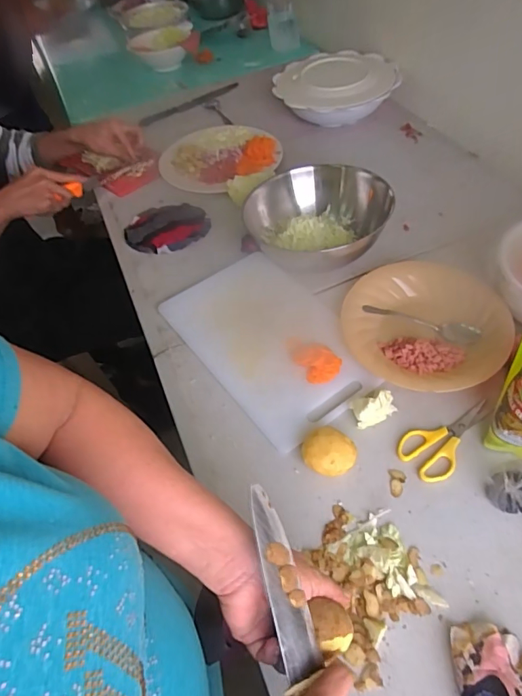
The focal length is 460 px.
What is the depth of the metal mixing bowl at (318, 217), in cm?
74.7
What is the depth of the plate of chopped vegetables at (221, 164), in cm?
101.4
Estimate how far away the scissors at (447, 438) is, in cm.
57.3
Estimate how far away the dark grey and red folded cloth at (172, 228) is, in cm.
87.4
